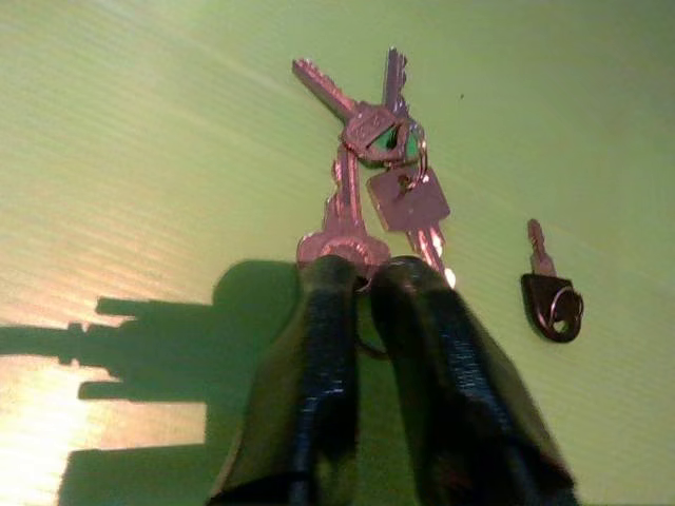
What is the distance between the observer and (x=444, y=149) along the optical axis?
5.85 inches

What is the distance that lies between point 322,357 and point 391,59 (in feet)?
0.404

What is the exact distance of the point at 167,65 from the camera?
0.409 feet

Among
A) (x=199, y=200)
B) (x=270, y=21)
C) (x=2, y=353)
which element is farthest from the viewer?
(x=270, y=21)

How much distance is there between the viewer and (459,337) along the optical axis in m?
0.068

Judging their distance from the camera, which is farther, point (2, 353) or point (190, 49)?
point (190, 49)

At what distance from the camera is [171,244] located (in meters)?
0.109

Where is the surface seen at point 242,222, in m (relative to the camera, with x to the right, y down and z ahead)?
(-0.026, -0.007, 0.117)

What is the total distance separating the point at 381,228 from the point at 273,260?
0.120ft

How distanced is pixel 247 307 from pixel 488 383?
0.067 metres

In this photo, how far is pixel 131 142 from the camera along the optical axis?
114 mm

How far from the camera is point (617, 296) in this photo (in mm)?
156

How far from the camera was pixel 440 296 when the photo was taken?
0.255ft

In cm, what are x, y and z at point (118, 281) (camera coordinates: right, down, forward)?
(-5.3, 0.8, 10.3)

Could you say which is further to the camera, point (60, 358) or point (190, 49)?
point (190, 49)

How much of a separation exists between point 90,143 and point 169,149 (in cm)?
1.9

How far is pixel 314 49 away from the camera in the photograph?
0.143 m

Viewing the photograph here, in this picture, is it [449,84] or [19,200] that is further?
[449,84]

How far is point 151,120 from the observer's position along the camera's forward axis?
0.118m

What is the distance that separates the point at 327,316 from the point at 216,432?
0.050m

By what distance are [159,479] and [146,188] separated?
70mm

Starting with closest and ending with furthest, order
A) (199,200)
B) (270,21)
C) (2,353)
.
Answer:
(2,353) → (199,200) → (270,21)

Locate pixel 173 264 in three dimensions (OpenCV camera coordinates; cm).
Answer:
(-4.2, 0.4, 10.8)
